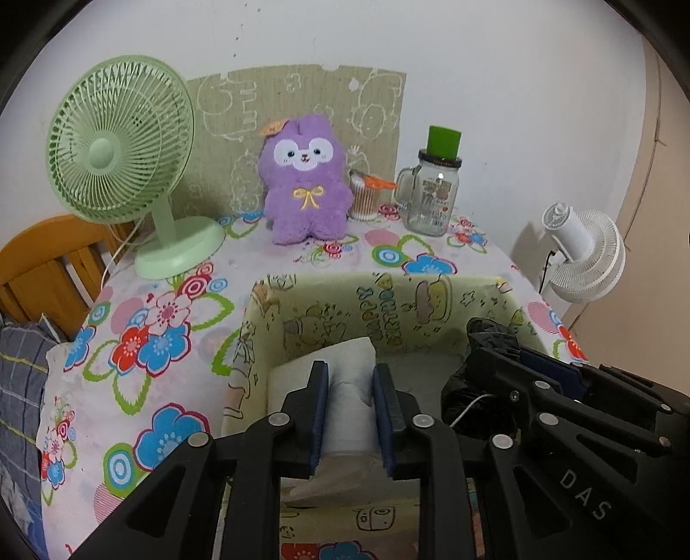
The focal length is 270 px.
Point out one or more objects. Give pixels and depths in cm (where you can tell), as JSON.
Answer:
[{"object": "green lid", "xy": [445, 143], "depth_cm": 33.0}, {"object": "wooden chair", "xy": [47, 263]}, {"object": "purple plush toy", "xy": [304, 181], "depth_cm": 35.0}, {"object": "black bag", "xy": [487, 345]}, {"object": "white soft pack", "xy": [345, 366], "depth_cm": 12.5}, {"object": "white fan", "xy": [582, 254]}]

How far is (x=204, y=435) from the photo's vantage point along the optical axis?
6.6cm

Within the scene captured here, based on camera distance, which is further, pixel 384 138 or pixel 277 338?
pixel 384 138

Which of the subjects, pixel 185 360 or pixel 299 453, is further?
pixel 185 360

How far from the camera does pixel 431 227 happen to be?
41.6 centimetres

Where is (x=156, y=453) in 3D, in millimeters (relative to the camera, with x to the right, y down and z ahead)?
(-168, 133, 158)

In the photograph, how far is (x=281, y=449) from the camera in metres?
0.07

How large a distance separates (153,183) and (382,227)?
0.36m

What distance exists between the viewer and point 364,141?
1.415ft

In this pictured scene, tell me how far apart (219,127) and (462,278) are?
453 millimetres

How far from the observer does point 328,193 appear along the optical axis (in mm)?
365

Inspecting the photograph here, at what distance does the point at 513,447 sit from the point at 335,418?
64mm

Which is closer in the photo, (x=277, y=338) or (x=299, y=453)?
(x=299, y=453)

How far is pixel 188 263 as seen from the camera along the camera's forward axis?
13.40 inches

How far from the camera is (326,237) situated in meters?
0.40

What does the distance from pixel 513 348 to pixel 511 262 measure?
34.4 centimetres

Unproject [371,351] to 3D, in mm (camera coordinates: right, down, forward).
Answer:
(12, 27, 140)

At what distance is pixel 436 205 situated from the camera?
0.39 m
